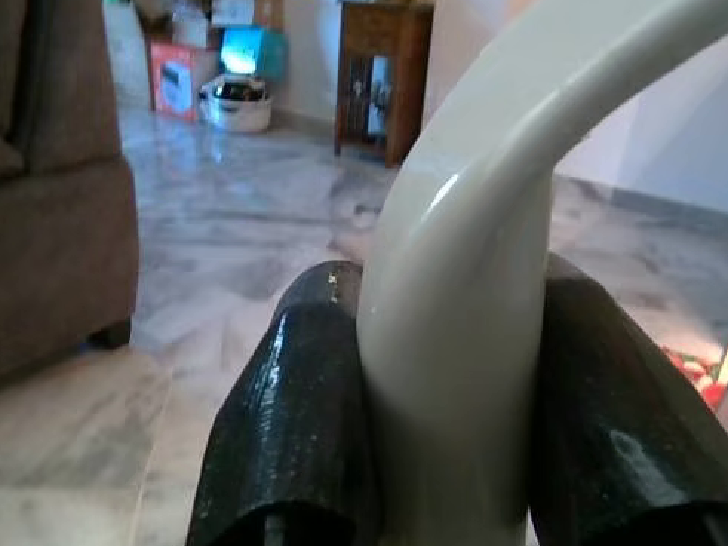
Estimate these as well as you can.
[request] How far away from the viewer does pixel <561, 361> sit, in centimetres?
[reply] 6.5 centimetres.
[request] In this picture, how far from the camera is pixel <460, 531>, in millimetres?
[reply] 72 millimetres.
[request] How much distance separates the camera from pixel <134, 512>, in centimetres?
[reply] 97.5 centimetres.
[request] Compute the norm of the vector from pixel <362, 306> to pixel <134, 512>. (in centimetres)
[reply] 106.0 centimetres.
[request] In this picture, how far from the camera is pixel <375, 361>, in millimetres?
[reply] 64 millimetres.
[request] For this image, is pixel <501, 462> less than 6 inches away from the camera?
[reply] Yes.
